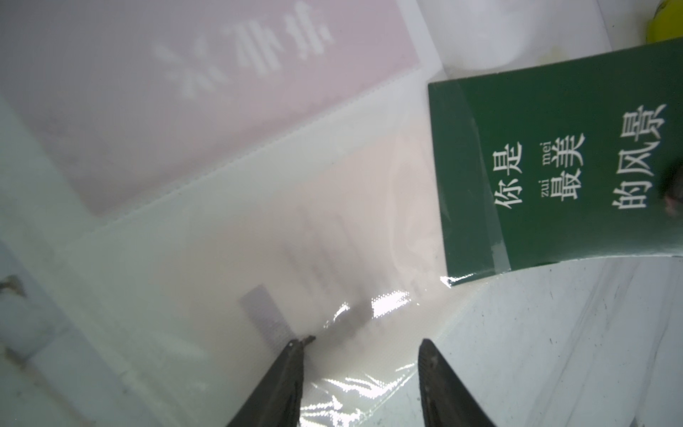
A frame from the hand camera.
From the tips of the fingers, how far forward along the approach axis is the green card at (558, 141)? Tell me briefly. About 6.1 cm, forward only.
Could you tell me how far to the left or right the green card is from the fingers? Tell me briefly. Roughly 10.4 cm right.
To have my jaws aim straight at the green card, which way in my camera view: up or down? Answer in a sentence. That's a move up.
